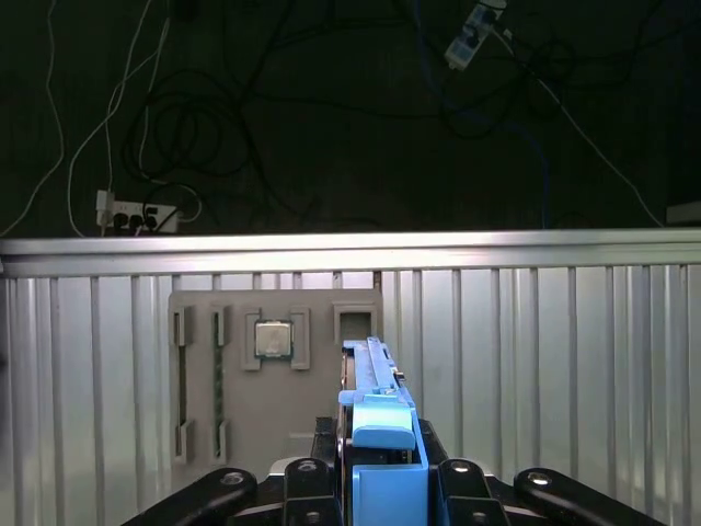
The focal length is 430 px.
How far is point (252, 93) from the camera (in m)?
1.255
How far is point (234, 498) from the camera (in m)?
0.097
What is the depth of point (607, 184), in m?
1.303
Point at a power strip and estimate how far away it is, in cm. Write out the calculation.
Position in the image: (466, 48)
Endpoints: (463, 24), (485, 38)
Size in the image = sqrt((485 - 463)^2 + (38 - 24)^2) = 26 px
True size: about 7.8 cm
Depth = focal length * true size / size in the image = 430 * 7.8 / 26 = 129.0 cm
